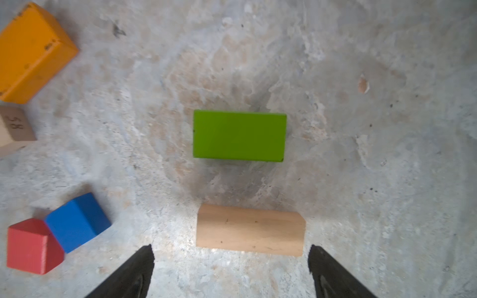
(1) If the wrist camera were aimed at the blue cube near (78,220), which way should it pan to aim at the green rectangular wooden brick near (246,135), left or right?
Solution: right
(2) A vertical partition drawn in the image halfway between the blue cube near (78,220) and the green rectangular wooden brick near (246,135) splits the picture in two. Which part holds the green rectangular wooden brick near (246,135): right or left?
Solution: right
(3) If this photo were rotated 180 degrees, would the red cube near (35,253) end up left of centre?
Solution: no
